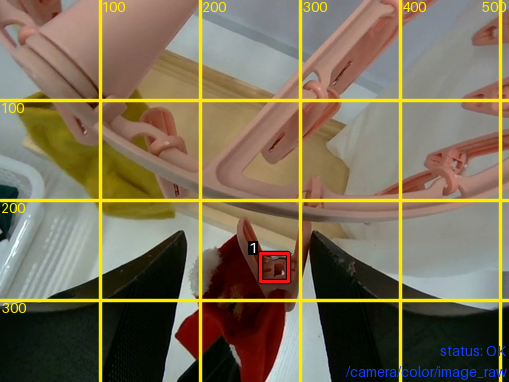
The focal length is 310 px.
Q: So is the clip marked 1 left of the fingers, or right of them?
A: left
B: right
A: B
